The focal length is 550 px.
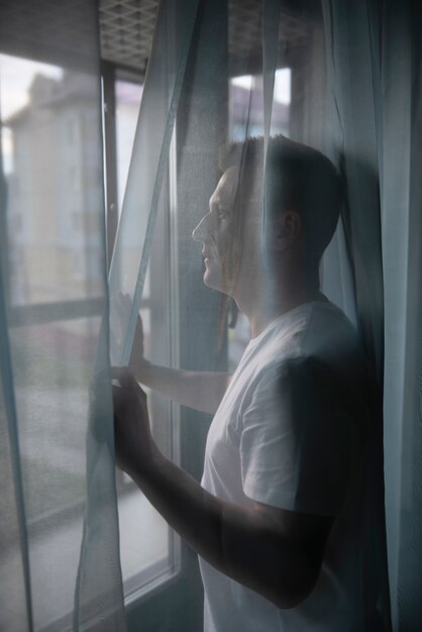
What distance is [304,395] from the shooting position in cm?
66

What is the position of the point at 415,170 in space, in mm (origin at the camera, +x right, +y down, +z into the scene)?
(366, -261, 990)

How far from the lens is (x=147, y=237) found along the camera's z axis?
62 centimetres

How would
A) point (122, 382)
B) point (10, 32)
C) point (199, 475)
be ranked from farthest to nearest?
point (199, 475) → point (122, 382) → point (10, 32)

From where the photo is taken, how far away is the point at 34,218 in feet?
1.68

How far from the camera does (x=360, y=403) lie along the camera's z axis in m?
0.74

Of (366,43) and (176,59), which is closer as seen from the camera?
(176,59)

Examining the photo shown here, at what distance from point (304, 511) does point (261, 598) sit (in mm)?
158

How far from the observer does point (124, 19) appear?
2.46 ft

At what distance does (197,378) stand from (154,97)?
1.12 ft

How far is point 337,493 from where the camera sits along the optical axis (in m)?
0.68

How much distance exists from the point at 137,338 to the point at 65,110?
0.85ft

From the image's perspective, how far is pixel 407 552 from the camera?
3.38ft

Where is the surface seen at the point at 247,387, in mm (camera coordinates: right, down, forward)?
(45, 87, 678)

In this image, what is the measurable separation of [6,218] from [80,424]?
0.21 meters

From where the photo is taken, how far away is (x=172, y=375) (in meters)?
0.69

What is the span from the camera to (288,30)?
2.43 feet

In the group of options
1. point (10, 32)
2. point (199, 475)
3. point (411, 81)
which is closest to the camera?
point (10, 32)

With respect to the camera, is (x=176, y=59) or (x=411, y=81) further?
(x=411, y=81)

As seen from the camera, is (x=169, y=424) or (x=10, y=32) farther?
(x=169, y=424)

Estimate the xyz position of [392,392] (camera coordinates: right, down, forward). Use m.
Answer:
(0.35, 0.15, 1.06)

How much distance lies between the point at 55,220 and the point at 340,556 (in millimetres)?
567

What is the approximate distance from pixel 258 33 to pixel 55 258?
42cm
